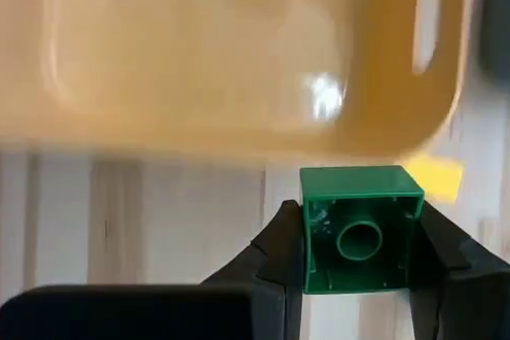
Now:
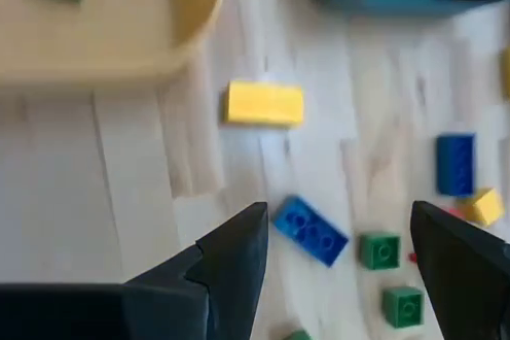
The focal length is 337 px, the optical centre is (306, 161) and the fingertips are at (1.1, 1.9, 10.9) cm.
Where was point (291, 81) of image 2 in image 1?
[449, 153]
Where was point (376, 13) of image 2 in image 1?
out of view
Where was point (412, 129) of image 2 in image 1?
out of view
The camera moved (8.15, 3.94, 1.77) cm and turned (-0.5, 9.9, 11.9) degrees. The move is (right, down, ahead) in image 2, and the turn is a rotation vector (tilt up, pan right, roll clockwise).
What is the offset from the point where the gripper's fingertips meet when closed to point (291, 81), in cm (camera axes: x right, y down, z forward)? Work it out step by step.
Same point in image 1: (449, 153)
Lens distortion: small
Corrected for the turn = (449, 153) rotated by (0.5, -9.9, -11.9) degrees = (380, 129)
Shift in x = 380 − 291 = 89 px
Pixels from centre = 380 − 306 = 74 px
Depth = (focal length × move right − pixels from centre × move ahead) / shift = (337 × 8.15 − 74 × 1.77) / 89 = (2746.55 − 130.98) / 89 = 2615.57 / 89 = 29.4 cm
Right of the camera = (x − centre x) × depth / focal length = (291 − 306) × 29.4 / 337 = -1.3 cm
Down from the camera = (y − centre y) × depth / focal length = (81 − 161) × 29.4 / 337 = -7.0 cm
Offset = (right, down, depth) − fingertips = (-1.3, -7.0, 29.4) − (1.1, 1.9, 10.9) = (-2.4, -8.9, 18.5) cm
Between the fingers? no
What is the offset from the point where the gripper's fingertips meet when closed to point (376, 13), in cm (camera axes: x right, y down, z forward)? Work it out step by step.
Same point in image 1: out of view, so can't triangulate
Depth by eye ≈ 31.7 cm
Right of the camera = (x − centre x) × depth / focal length = (376 − 306) × 31.7 / 337 = 6.6 cm
Down from the camera = (y − centre y) × depth / focal length = (13 − 161) × 31.7 / 337 = -13.9 cm
Offset = (right, down, depth) − fingertips = (6.6, -13.9, 31.7) − (1.1, 1.9, 10.9) = (5.5, -15.8, 20.8) cm
Between the fingers? no
